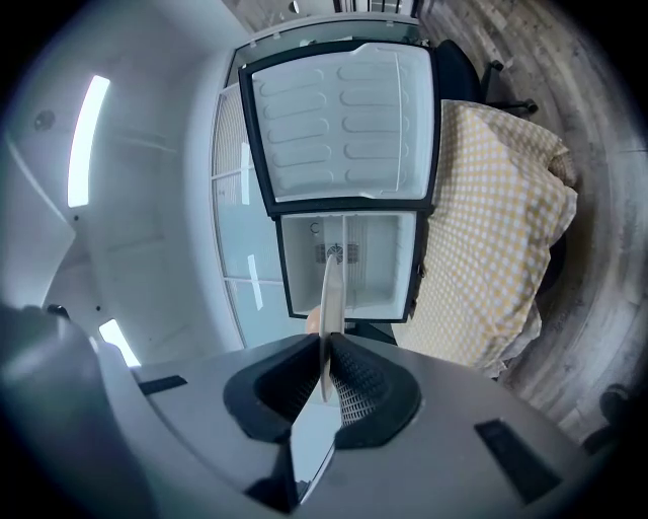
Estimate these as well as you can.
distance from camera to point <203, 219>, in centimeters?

144.2

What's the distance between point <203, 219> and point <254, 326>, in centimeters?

140.7

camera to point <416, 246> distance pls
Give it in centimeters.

43.2

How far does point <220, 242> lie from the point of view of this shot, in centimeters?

148.0

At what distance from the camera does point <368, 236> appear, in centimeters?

64.9

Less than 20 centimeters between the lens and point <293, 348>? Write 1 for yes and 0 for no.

1

